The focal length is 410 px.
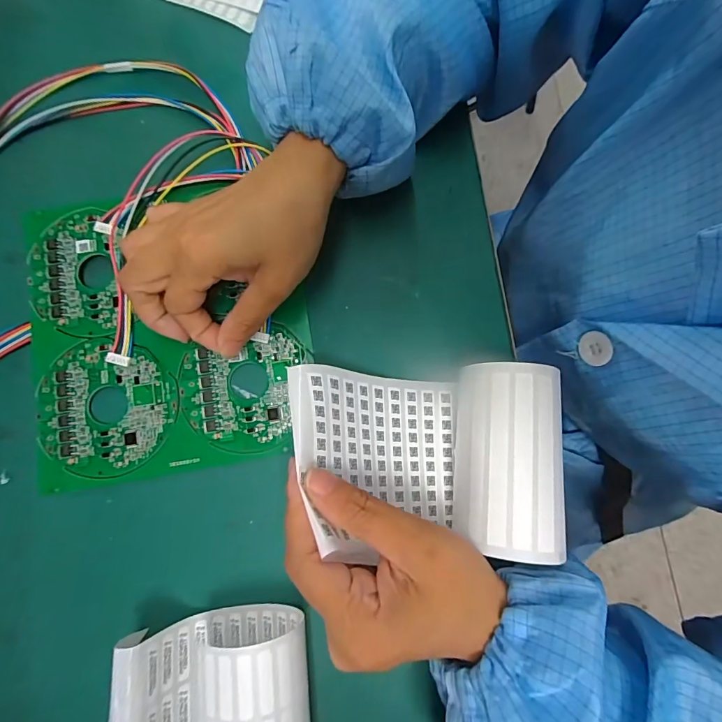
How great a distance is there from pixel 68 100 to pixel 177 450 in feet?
0.825

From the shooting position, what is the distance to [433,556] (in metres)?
0.160

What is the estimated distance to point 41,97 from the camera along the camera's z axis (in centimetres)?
27.8

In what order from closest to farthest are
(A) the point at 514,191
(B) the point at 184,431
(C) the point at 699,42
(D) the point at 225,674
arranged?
(C) the point at 699,42, (D) the point at 225,674, (B) the point at 184,431, (A) the point at 514,191

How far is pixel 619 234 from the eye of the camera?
0.696 ft

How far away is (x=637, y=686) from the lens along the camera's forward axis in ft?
0.584

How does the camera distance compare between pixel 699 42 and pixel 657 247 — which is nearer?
pixel 699 42

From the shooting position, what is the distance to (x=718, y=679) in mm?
168

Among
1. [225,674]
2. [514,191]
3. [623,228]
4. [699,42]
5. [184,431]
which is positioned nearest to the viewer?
[699,42]

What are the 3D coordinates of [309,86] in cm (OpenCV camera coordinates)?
(-2.4, -13.0, 19.1)

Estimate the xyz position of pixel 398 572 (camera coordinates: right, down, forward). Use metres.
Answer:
(0.015, 0.085, 0.163)

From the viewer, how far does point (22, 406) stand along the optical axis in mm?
242

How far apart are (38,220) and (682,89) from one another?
347mm

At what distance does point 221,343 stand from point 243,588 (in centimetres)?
13.8

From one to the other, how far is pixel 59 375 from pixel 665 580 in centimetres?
122.4

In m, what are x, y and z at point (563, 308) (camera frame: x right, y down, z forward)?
(0.129, -0.033, 0.257)

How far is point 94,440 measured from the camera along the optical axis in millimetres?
238

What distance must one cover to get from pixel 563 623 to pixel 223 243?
0.219m

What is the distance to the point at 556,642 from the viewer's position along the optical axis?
0.154 m

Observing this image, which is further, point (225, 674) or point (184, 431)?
point (184, 431)

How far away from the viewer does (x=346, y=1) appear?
0.659ft

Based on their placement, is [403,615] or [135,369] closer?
[403,615]

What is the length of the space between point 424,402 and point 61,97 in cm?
32.2
